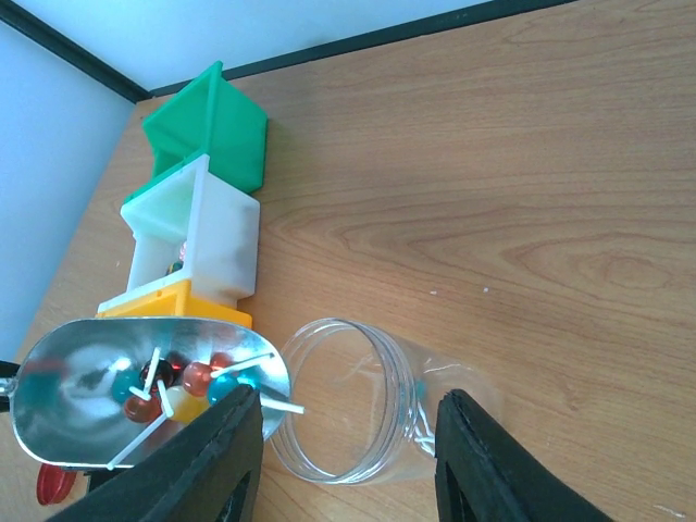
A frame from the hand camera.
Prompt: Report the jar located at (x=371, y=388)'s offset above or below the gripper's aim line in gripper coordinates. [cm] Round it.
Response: down: 13 cm

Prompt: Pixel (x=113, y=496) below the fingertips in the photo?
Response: yes

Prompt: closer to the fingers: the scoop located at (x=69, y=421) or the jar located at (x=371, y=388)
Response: the scoop

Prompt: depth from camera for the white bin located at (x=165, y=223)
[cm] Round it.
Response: approximately 47 cm

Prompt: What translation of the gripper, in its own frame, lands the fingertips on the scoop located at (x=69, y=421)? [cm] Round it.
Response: left: 12 cm, down: 7 cm, forward: 6 cm

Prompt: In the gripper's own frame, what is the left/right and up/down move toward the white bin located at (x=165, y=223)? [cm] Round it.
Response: left: 21 cm, down: 9 cm

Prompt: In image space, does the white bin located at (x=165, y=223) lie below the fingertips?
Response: no

